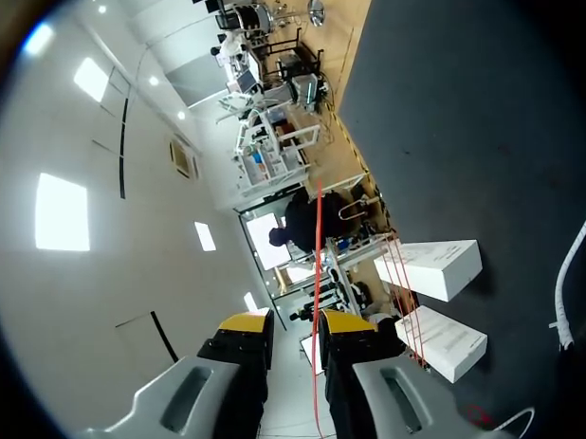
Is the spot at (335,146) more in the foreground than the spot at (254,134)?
Yes.
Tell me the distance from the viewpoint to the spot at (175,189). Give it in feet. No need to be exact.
10 feet.
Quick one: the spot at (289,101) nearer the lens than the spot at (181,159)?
Yes.
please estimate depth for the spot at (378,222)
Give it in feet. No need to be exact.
8 feet.
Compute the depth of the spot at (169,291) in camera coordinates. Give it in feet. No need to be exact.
6 feet.
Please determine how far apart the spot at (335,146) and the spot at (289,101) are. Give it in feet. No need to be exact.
3 feet.
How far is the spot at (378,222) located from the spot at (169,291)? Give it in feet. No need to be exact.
9 feet.
